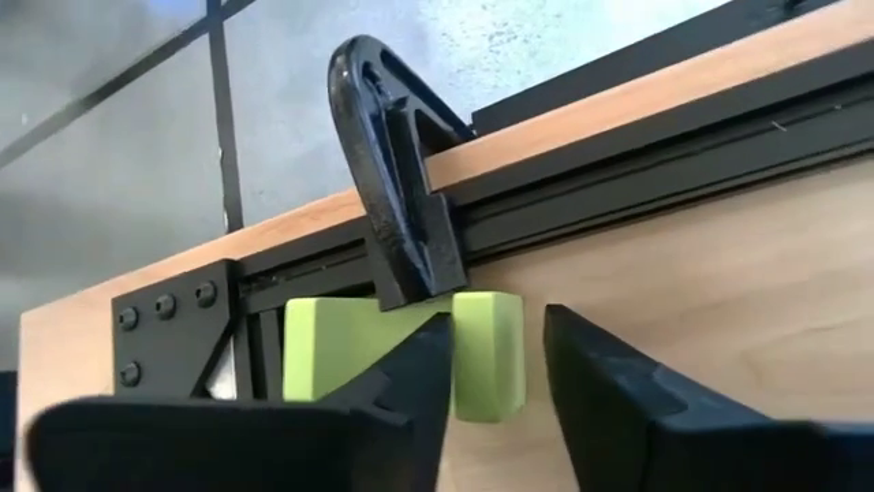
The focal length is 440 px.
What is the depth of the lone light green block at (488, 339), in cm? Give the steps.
Actual span ≈ 2.9 cm
Opposite edges: (487, 291), (490, 422)
Span in the image = √((490 − 487)² + (422 − 291)²) = 131 px
Distance = focal length × actual span ÷ span in the image = 440 × 2.9 ÷ 131 = 9.7 cm
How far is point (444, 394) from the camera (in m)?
0.087
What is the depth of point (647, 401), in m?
0.060
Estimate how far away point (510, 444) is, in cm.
13.0
